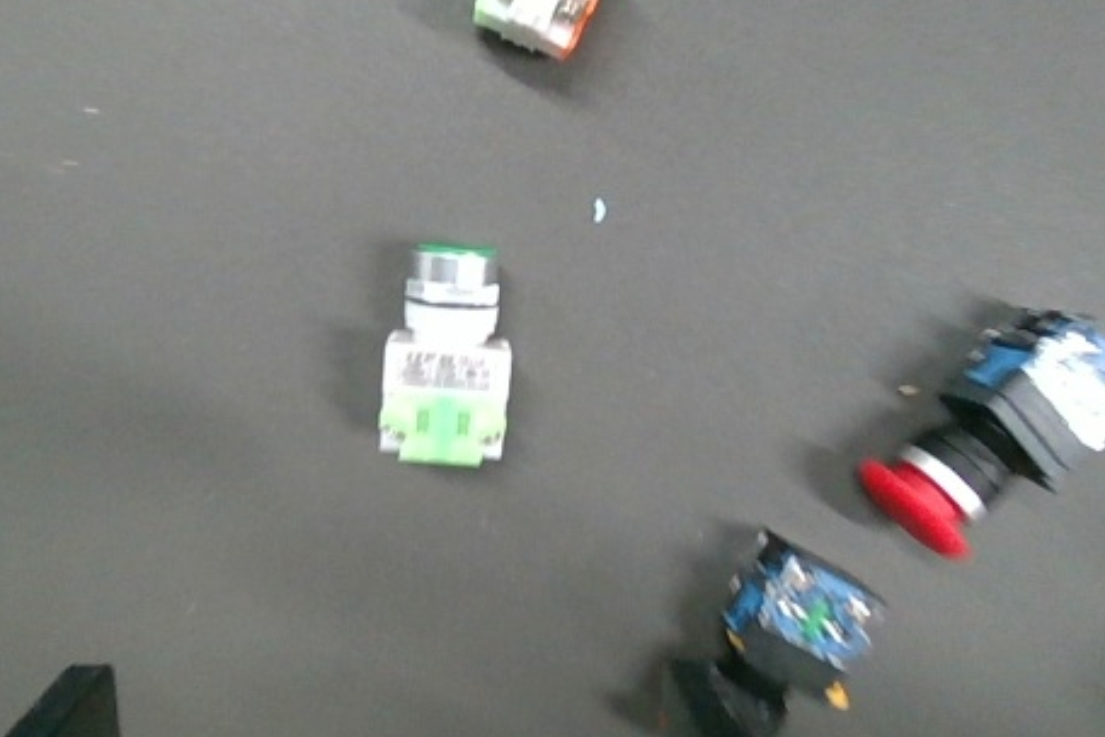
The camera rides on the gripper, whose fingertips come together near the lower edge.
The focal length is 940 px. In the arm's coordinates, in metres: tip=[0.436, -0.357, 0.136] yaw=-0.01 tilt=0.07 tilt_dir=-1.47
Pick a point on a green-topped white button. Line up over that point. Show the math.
Green-topped white button: pixel (447, 362)
Where the gripper would land: (418, 491)
Error right in the image ~ 0.010 m
Error up in the image ~ 0.047 m
Image right, in the arm's axes = (cos(yaw), sin(yaw)) = (cos(-0.01), sin(-0.01)) = (1.000, -0.010)
Image up, in the arm's axes = (-sin(yaw), cos(yaw)) = (0.010, 1.000)
Move = error right * image right + error up * image up = 0.010 * (1.000, -0.010) + 0.047 * (0.010, 1.000) = (0.010, 0.047) m
Goal = tip + move = (0.436, -0.357) + (0.010, 0.047) = (0.446, -0.310) m
Length of the move = sqrt(0.010**2 + 0.047**2) = 0.048 m
Lined up before the move (within 0.02 m)? 0.048 >= 0.02, so no
